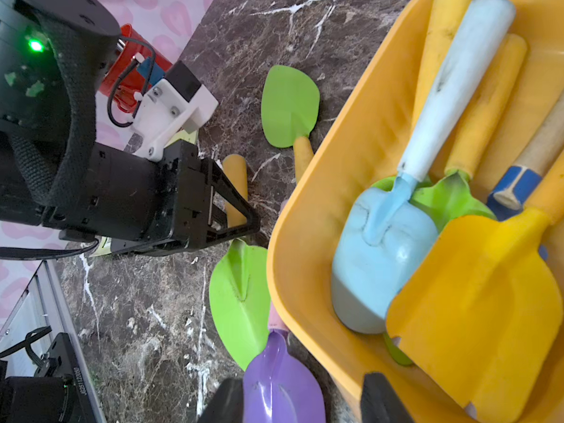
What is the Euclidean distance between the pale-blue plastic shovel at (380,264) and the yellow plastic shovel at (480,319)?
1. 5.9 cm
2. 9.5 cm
1
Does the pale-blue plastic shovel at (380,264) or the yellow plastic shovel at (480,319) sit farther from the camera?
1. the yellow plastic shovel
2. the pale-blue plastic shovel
2
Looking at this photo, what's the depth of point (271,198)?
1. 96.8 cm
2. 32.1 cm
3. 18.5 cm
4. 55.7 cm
2
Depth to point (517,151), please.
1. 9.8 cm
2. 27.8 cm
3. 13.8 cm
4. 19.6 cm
4
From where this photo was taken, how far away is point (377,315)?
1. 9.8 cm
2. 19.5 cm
2
